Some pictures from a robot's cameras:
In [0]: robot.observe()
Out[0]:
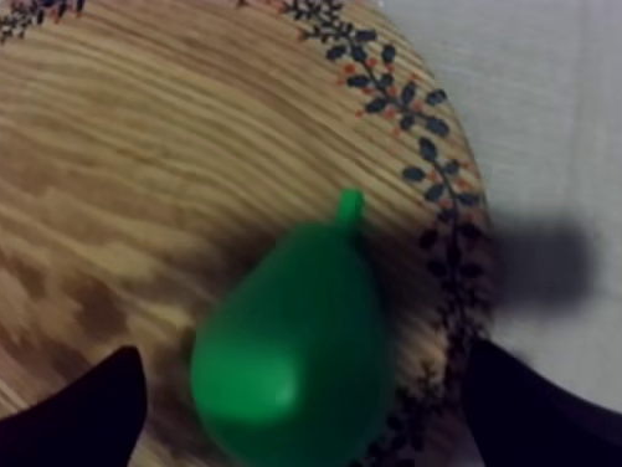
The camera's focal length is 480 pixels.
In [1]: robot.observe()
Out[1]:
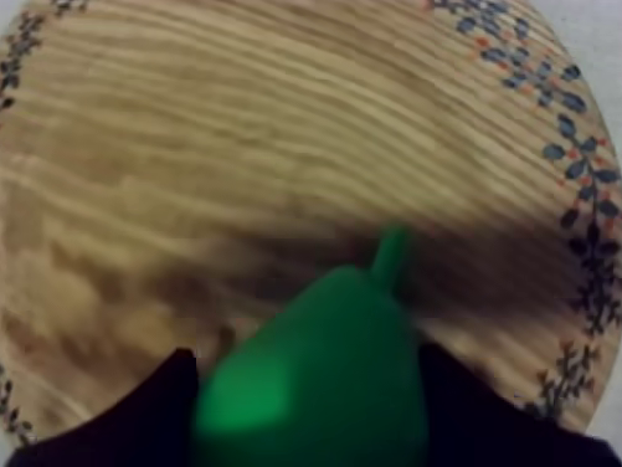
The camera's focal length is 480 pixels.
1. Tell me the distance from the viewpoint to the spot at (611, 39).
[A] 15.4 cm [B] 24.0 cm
[A]
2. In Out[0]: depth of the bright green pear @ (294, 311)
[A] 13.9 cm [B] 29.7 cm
[A]
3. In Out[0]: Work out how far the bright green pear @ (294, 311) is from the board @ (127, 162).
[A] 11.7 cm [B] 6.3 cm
[A]
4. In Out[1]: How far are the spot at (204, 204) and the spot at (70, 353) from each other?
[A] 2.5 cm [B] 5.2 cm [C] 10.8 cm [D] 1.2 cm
[C]
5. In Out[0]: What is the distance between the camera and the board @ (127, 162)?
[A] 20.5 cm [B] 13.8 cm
[A]
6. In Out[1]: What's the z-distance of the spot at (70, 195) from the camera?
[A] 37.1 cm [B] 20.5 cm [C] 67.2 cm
[B]
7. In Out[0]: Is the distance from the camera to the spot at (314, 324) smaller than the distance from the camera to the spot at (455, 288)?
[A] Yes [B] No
[A]
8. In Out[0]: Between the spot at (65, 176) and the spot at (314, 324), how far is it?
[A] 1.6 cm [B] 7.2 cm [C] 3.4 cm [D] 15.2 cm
[D]
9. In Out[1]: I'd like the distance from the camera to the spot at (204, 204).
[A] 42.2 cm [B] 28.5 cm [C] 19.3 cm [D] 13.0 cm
[C]
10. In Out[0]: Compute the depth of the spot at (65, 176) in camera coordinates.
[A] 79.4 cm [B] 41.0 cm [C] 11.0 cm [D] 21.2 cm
[D]
